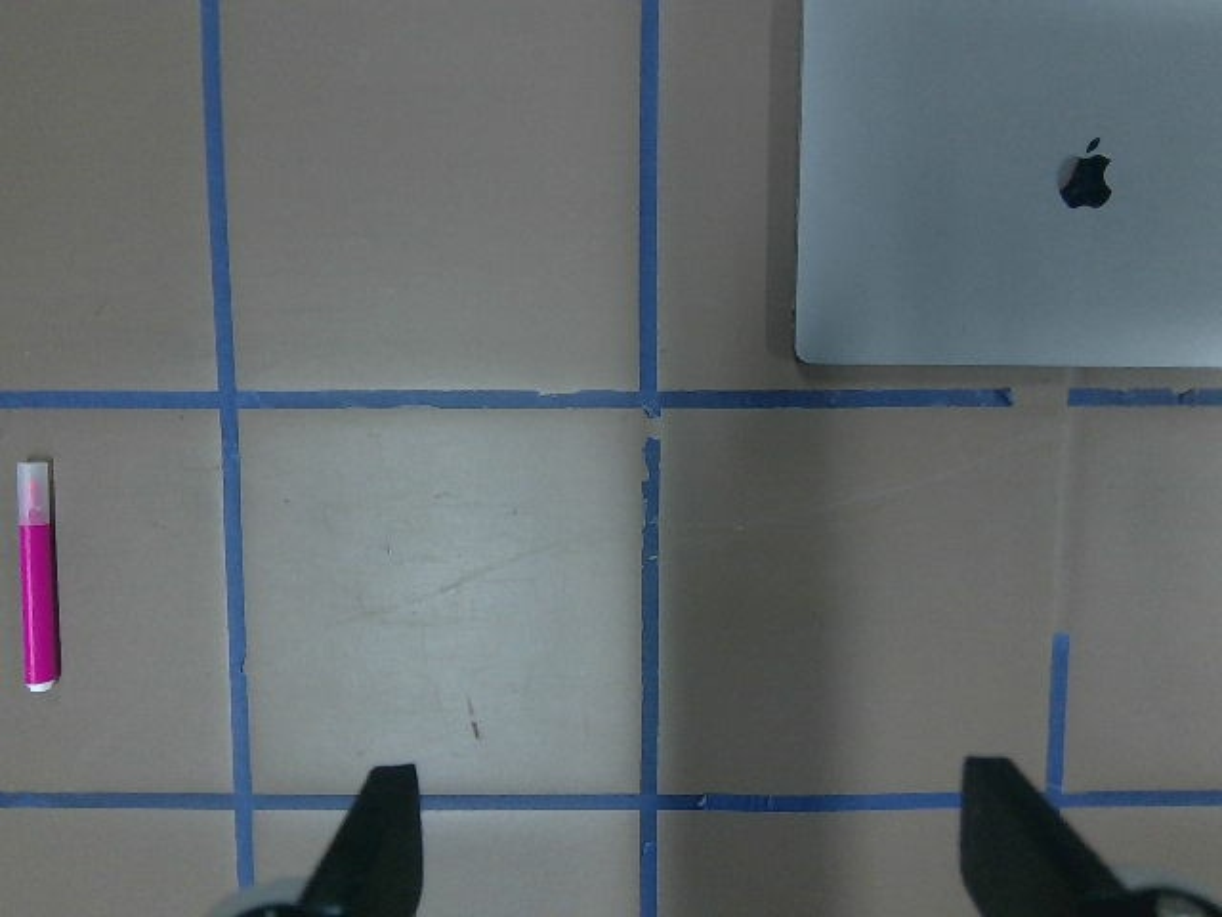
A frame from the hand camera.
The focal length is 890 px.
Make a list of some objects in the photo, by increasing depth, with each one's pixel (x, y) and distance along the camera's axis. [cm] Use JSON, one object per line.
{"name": "silver laptop", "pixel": [984, 182], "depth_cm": 48.6}
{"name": "pink marker", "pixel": [41, 623], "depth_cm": 51.1}

